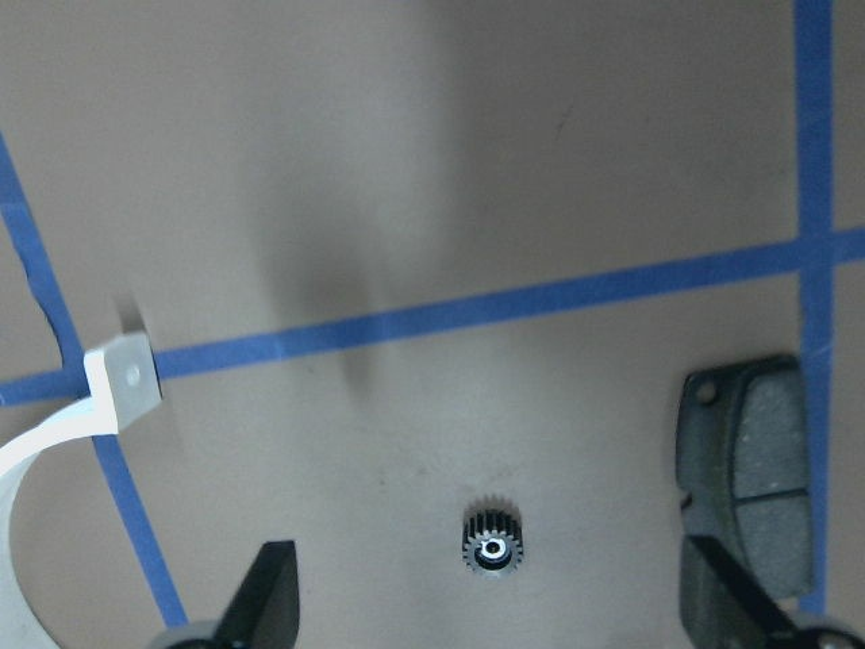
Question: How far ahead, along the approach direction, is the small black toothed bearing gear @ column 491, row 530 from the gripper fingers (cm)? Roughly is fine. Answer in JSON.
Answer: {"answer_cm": 6}

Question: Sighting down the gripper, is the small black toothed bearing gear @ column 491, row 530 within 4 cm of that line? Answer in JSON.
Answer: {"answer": true}

